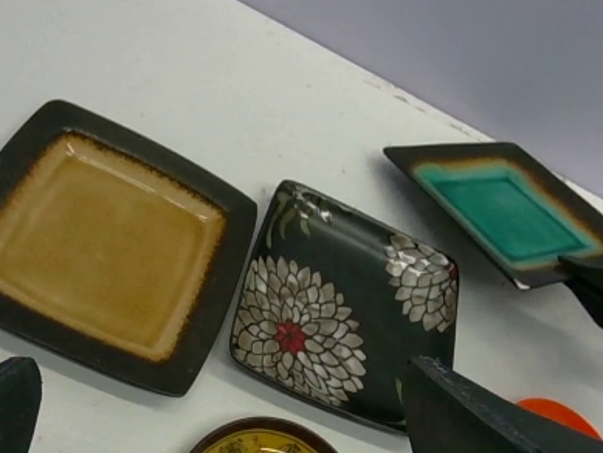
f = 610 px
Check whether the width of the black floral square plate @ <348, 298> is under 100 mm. no
